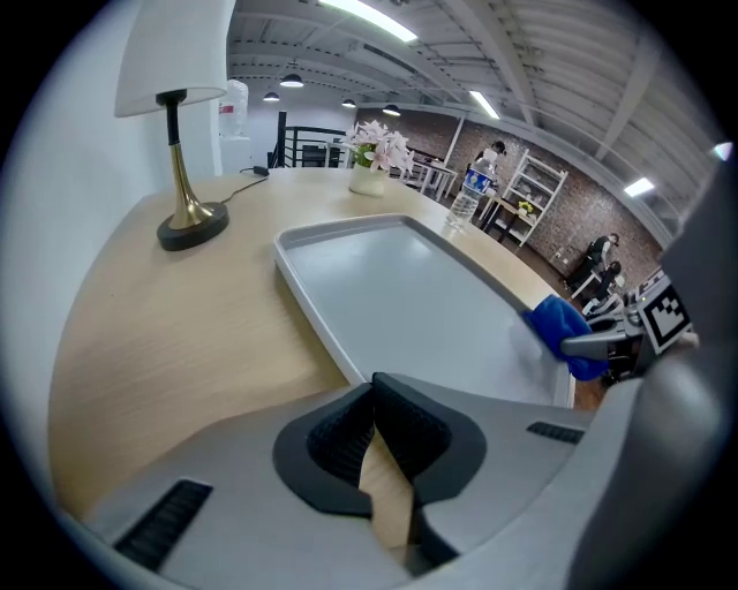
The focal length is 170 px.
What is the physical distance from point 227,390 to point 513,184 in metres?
5.637

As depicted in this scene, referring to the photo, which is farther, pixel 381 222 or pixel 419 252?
pixel 381 222

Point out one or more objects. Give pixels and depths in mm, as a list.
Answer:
- tray [403,301]: 194 mm

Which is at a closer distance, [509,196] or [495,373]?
[495,373]

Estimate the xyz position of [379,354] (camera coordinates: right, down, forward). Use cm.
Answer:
(0.7, 5.4, 14.4)

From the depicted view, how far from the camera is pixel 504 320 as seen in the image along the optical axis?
0.211m

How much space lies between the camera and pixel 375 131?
0.350 meters

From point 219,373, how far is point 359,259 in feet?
0.638

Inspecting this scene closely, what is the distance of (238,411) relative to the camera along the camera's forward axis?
0.094 metres

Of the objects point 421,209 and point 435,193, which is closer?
point 421,209

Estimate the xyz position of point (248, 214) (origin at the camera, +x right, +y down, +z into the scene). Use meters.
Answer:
(-0.234, -0.146, 0.274)

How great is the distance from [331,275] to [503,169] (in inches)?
223.44

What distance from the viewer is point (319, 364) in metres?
0.137

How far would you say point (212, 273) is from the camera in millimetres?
170

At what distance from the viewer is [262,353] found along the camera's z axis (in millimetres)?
130

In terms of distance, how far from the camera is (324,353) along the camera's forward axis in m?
0.145

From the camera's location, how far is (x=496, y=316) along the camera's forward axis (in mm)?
213

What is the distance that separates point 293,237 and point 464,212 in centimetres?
44.8
